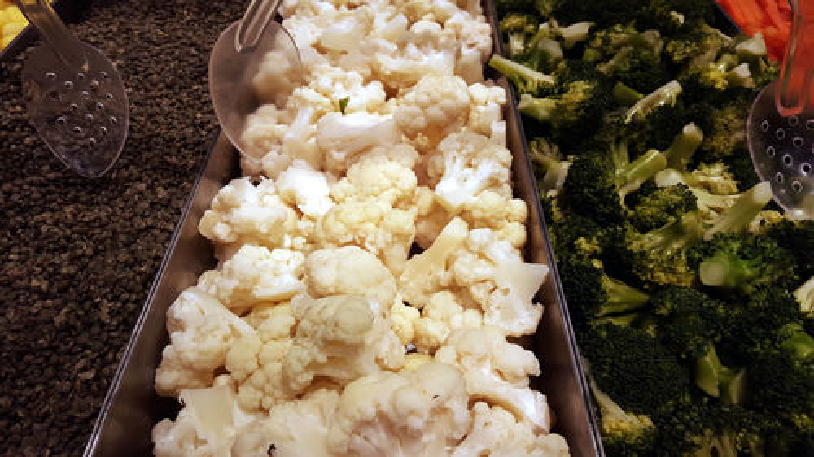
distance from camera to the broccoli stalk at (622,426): 23.8 cm.
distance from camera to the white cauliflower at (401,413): 19.6 cm.
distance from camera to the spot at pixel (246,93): 33.0 cm.
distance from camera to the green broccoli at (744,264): 27.4 cm.
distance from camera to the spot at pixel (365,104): 33.0 cm.
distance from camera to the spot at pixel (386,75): 35.2 cm.
